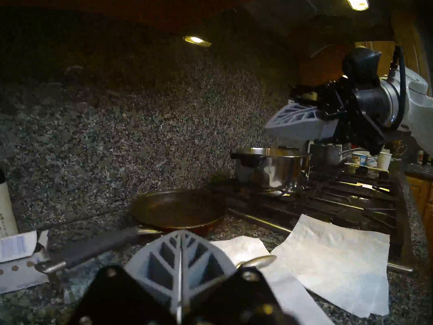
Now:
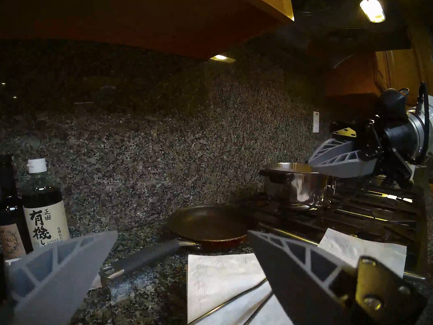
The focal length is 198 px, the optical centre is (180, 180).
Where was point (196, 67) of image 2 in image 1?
[166, 41]
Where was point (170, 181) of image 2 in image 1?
[135, 165]
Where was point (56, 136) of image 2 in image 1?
[4, 111]
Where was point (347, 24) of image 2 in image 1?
[328, 10]
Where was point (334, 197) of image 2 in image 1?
[307, 183]
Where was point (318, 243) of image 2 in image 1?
[291, 230]
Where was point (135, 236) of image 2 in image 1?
[94, 225]
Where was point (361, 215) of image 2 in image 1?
[337, 203]
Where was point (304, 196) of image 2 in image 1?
[277, 182]
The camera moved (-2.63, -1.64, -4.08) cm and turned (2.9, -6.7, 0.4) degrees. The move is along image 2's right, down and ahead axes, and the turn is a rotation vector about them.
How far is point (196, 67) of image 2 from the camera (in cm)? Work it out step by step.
In image 1: (166, 41)
Lens distortion: too large to triangulate
Depth ≈ 54.9 cm
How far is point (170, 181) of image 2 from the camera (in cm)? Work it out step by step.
In image 1: (135, 165)
Lens distortion: small
Without the rotation = (135, 165) rotated by (-2.9, 6.7, -0.4) degrees = (159, 175)
Parallax in x = 159 − 170 = -11 px
Pixels from centre = 159 − 180 = -21 px
Depth = (focal length × move right − pixels from centre × move ahead) ÷ parallax = (198 × (-2.63) − (-21) × (-4.08)) ÷ (-11) = (-520.74 − 85.68) ÷ (-11) = -606.42 ÷ (-11) = 55.1 cm
